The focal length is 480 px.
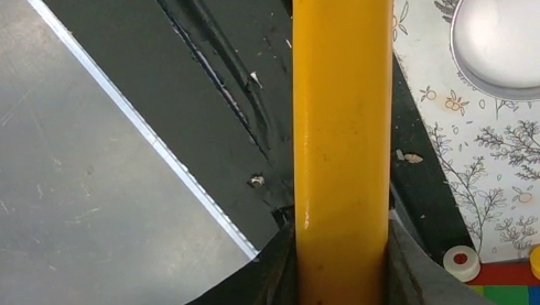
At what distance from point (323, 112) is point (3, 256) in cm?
43.1

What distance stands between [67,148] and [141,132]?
2.31 inches

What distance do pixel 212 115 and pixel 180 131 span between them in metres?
0.03

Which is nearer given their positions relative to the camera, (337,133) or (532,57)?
(337,133)

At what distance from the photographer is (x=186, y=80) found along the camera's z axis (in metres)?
0.29

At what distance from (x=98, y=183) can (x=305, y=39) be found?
29.5 cm

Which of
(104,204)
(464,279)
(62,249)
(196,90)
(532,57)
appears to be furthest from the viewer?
(62,249)

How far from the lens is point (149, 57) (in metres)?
0.29

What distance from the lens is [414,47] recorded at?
0.25m

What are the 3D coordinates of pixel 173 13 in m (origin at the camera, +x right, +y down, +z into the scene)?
(-0.050, -0.074, 0.268)

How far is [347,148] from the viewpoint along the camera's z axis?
0.346 feet

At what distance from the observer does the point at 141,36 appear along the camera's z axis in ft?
0.91

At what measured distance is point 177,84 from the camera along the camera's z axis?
0.29 metres

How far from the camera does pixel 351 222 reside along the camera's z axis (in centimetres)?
10.9

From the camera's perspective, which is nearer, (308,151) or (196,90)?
(308,151)

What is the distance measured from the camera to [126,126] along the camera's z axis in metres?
0.32

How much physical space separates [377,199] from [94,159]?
282mm

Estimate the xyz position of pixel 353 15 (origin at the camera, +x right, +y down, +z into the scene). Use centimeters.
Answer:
(1.8, -2.9, 10.0)

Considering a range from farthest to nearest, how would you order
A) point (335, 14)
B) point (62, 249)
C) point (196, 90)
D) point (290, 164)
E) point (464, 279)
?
point (62, 249), point (464, 279), point (290, 164), point (196, 90), point (335, 14)

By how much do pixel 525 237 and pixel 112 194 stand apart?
1.005ft

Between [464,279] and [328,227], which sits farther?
[464,279]

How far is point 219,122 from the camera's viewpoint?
30.6 centimetres

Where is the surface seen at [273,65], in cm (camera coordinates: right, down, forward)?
(0.3, -5.0, 27.7)
